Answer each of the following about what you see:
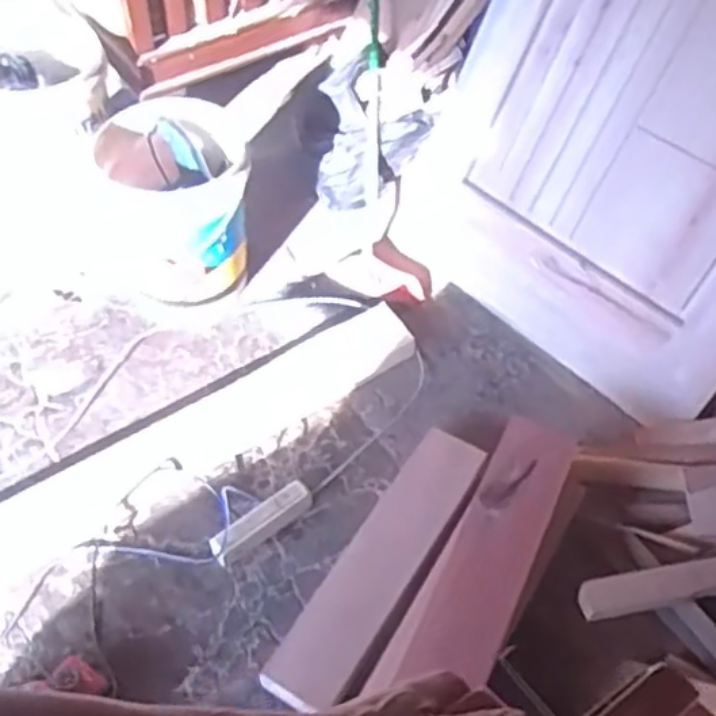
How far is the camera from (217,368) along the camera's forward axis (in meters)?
1.71

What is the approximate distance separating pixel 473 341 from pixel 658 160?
1.659ft

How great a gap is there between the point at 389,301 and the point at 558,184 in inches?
17.14

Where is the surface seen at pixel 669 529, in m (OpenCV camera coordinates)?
(0.535, 0.297, 1.444)

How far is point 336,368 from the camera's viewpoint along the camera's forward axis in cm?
169.8

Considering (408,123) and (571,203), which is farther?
(408,123)

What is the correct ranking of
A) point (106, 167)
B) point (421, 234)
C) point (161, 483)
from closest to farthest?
point (161, 483) → point (106, 167) → point (421, 234)

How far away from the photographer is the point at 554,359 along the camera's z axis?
175.4 centimetres

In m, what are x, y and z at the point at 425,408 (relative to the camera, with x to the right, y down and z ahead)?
(0.136, 0.102, 1.669)

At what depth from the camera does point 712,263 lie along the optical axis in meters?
1.52

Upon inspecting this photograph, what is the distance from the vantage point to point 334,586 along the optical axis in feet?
4.60

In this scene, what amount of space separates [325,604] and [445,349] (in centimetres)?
64.1

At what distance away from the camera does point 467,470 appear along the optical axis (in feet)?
4.95

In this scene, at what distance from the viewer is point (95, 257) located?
1.77m

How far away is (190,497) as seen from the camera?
149.9 cm

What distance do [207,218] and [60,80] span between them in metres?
0.55

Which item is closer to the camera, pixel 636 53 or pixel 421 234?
pixel 636 53

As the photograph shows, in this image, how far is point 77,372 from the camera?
1.68 meters

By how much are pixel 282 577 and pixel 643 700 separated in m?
0.88

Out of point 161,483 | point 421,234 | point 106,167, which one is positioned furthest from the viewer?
point 421,234

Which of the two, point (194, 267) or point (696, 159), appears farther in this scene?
point (194, 267)

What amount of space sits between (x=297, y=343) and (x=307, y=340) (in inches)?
0.93

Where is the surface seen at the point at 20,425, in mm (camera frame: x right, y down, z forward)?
(-676, 136, 1595)
